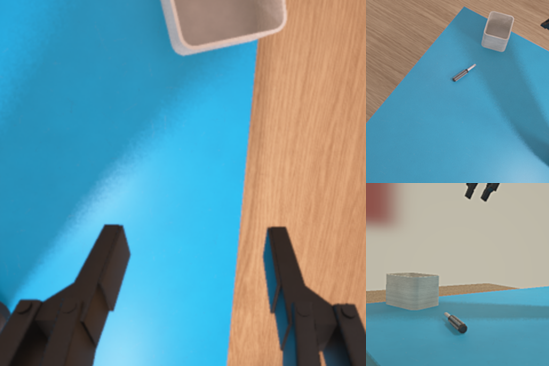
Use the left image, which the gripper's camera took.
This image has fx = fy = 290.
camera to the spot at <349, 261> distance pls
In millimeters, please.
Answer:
That's 1421 millimeters.
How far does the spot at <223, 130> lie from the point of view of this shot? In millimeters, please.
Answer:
Roughly 449 millimeters.
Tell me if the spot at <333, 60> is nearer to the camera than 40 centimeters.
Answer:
no
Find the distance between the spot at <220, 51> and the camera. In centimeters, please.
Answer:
40.9 centimeters or so.
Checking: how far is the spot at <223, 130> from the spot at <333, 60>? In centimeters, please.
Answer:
About 90.9 centimeters.
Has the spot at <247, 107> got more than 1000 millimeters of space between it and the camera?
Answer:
no
